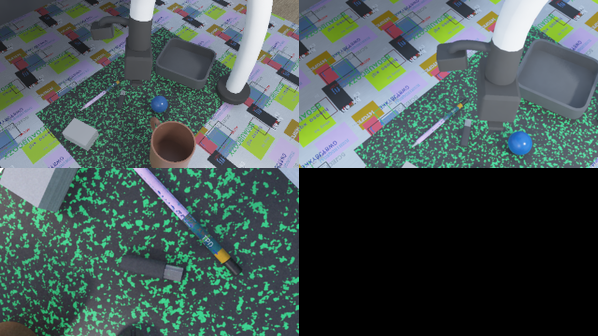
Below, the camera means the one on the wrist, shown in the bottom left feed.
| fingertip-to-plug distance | 0.059m |
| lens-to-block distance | 0.180m |
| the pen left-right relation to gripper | right |
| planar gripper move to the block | 0.076m to the left and 0.114m up |
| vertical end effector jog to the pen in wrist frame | 0.081m up |
